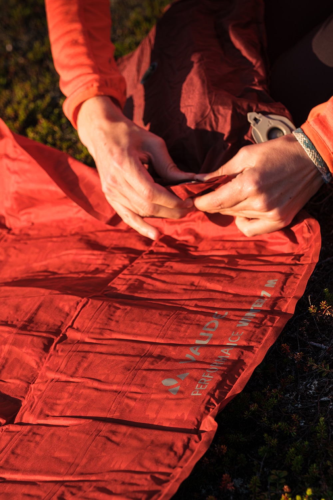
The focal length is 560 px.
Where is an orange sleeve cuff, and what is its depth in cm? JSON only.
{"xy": [88, 93], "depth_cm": 76.2}
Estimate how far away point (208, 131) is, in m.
0.762
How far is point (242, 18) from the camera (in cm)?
83.2
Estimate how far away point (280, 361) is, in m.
0.652
